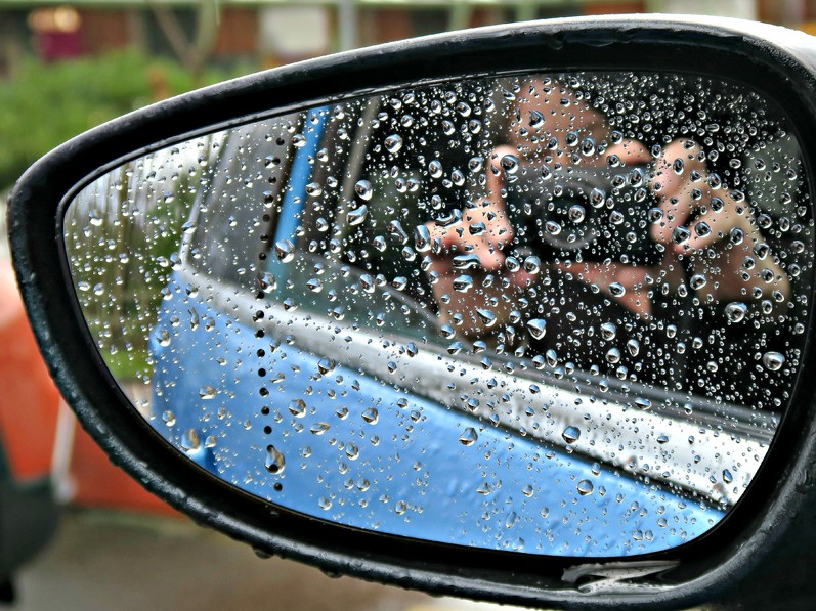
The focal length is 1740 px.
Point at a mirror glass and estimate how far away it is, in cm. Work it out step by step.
Location: (469, 307)
Endpoints: (81, 302), (804, 307)
Apparent size = √((804 - 81)² + (307 - 302)²) = 723 px
Actual size ≈ 16.5 cm
Distance from the camera = focal length · actual size / apparent size = 1740 · 16.5 / 723 = 39.7 cm
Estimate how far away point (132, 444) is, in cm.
43.1
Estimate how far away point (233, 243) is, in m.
0.44
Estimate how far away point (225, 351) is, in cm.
42.9
